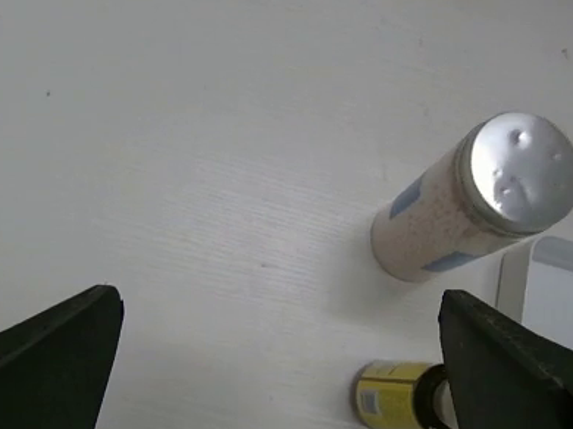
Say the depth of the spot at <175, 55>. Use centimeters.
41.4 centimetres
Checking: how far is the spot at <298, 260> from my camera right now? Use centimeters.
38.8 centimetres
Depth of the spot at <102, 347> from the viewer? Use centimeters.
13.8 centimetres
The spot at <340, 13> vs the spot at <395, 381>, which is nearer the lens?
The spot at <395, 381>
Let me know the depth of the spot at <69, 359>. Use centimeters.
11.9 centimetres
